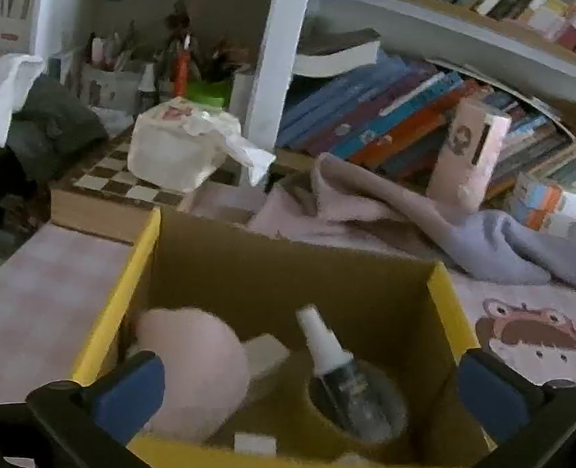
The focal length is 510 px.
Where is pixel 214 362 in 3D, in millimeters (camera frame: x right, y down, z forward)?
(-46, 81, 310)

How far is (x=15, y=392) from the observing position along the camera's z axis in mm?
338

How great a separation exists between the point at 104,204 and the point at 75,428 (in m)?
0.488

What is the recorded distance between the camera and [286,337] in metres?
0.449

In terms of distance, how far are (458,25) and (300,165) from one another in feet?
1.112

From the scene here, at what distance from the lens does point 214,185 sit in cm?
72.9

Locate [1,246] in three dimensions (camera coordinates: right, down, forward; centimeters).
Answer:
(-57.5, 2.4, 90.2)

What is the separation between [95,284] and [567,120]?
791mm

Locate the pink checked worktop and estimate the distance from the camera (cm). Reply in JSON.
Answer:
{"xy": [54, 282], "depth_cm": 46.4}

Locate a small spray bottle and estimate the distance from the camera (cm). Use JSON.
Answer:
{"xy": [336, 370], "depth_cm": 35.7}

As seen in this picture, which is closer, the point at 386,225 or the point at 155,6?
the point at 386,225

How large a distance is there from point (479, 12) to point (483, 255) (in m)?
0.372

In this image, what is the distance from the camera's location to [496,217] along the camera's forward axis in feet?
2.198

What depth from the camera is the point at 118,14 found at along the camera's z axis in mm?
919

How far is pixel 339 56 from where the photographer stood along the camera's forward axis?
693mm

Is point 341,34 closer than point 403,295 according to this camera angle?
No

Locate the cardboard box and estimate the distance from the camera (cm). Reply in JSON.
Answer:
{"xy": [438, 302], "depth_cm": 38.9}

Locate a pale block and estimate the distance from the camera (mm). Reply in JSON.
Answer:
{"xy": [268, 354], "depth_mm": 387}

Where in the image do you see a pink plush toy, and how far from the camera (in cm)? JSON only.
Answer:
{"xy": [193, 363], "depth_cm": 30.3}

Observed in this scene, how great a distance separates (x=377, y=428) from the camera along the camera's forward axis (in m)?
0.342

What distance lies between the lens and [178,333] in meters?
0.314

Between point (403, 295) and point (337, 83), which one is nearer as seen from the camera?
point (403, 295)
